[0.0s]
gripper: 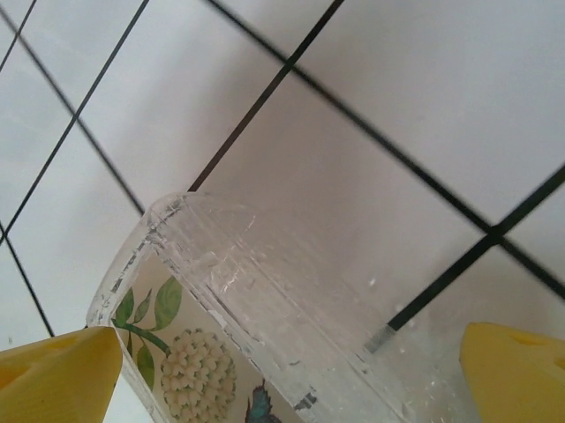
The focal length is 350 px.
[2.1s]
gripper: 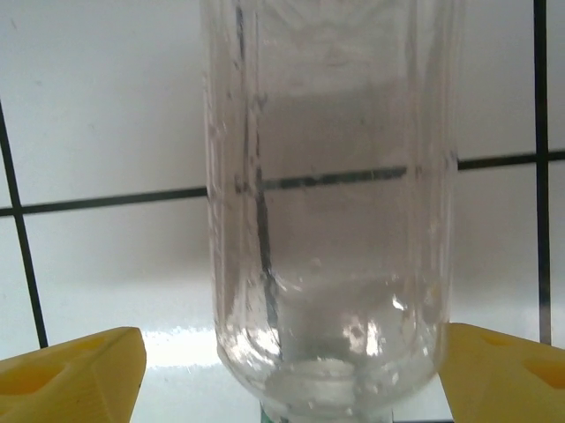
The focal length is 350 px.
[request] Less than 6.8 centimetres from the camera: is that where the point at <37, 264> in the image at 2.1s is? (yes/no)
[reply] no
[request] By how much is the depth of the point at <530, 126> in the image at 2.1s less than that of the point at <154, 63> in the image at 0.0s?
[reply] 6.1 centimetres
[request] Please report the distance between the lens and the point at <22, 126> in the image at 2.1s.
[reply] around 13.5 centimetres
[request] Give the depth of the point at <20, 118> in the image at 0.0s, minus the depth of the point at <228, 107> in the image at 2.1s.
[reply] 10.7 centimetres
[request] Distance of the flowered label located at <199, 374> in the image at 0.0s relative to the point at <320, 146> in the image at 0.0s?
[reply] around 8.9 centimetres
